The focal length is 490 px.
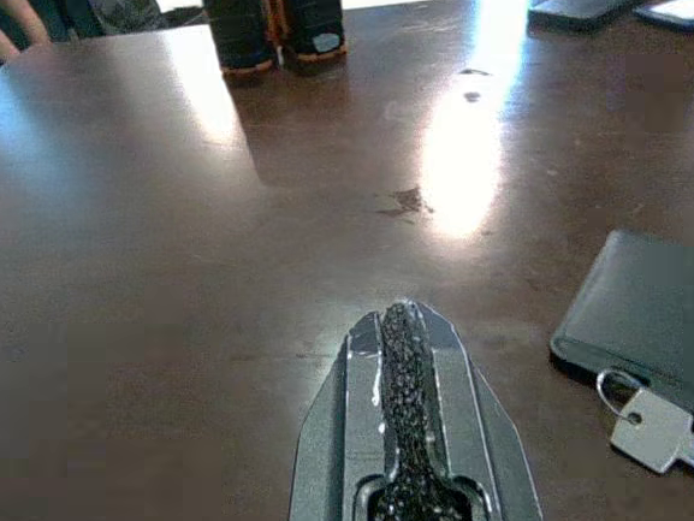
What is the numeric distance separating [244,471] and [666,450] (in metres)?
0.145

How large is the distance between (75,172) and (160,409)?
0.276 m

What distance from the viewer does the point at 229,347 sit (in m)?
0.232

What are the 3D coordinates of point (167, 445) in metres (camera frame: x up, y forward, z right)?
(-0.075, 0.195, -0.072)

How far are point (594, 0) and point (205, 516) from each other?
58.0cm

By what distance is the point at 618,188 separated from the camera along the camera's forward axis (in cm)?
28.0

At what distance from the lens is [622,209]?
0.868ft

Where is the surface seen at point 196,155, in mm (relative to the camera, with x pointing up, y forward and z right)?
(85, 395, -122)

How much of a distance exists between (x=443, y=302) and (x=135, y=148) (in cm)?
31.8

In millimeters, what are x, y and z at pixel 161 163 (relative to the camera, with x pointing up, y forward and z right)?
(79, 394, -150)

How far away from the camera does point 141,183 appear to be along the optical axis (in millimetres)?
371

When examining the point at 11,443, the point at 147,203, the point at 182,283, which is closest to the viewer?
the point at 11,443

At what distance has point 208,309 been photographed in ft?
0.834

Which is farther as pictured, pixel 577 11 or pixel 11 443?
pixel 577 11

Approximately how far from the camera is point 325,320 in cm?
23.5

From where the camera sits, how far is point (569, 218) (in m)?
0.266

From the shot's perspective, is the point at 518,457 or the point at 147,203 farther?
the point at 147,203

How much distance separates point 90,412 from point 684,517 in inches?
8.87

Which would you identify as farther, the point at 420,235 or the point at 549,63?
the point at 549,63

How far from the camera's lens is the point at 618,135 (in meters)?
0.325

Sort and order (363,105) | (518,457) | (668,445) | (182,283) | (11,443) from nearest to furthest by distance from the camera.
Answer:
(518,457)
(668,445)
(11,443)
(182,283)
(363,105)

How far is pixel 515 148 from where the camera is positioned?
333 millimetres

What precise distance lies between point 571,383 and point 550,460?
0.034 metres
